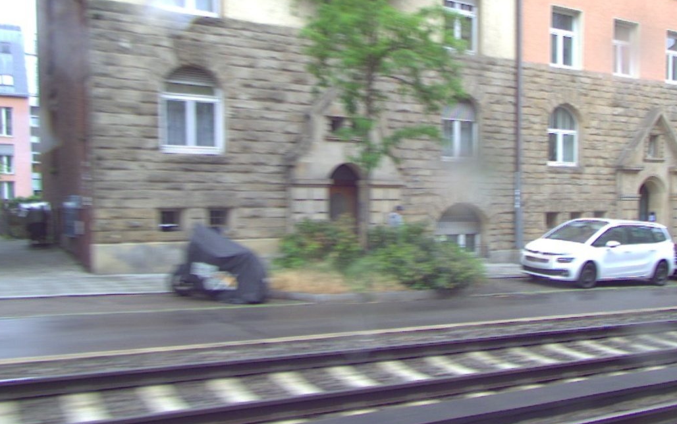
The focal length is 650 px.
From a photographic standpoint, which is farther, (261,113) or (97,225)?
(261,113)

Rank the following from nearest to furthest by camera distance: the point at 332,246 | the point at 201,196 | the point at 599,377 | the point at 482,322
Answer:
1. the point at 599,377
2. the point at 482,322
3. the point at 332,246
4. the point at 201,196

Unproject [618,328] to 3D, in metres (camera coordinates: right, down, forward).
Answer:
(4.16, 1.67, 9.54)

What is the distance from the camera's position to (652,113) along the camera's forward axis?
24299mm

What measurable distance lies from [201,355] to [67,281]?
25.7 feet

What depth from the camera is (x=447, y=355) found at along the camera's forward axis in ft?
25.8

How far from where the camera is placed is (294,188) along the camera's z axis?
55.5ft

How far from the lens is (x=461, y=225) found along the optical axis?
20.6 meters

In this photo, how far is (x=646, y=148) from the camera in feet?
81.2

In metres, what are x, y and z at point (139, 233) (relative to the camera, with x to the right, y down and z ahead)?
(-4.63, 0.50, 15.14)

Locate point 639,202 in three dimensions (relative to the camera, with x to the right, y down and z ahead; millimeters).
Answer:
(11840, -328, 25379)

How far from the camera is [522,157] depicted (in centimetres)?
2128

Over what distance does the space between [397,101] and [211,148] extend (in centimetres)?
566

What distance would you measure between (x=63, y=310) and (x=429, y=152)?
460 inches

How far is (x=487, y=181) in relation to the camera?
20520 mm

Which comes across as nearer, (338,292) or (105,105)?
(338,292)

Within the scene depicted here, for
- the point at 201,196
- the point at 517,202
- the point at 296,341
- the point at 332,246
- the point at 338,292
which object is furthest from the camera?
the point at 517,202

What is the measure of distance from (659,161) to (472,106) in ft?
30.5

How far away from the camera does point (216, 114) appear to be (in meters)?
16.4

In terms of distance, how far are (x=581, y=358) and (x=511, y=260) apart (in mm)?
12564

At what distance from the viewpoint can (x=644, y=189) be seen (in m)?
25.4

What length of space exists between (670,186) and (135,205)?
20.0m

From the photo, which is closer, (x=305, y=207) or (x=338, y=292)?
(x=338, y=292)
